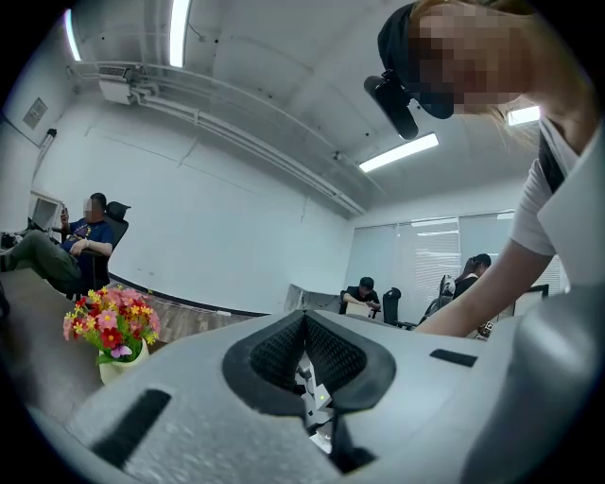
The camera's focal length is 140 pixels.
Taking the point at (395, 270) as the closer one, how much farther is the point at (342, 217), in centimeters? 127 cm.
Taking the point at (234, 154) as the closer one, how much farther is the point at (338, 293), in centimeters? 82 cm.
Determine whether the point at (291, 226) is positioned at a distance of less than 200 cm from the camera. No.
